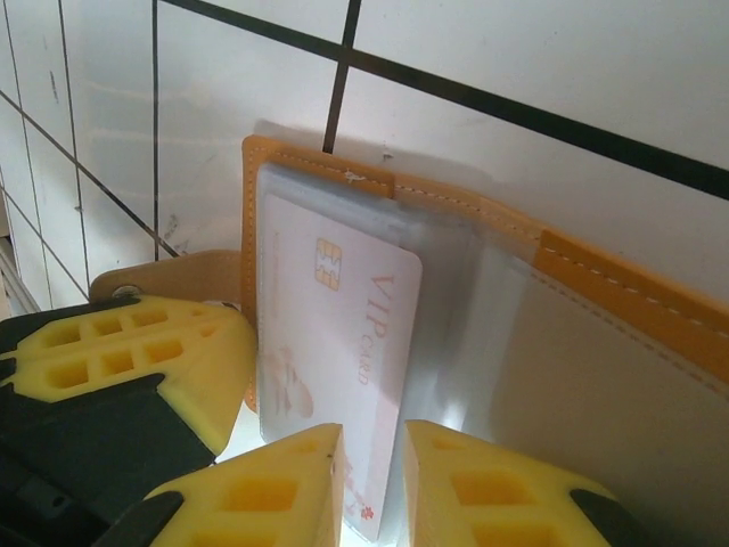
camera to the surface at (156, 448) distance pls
12.2 centimetres

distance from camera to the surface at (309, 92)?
12.1 centimetres

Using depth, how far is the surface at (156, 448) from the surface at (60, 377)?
3.2 centimetres

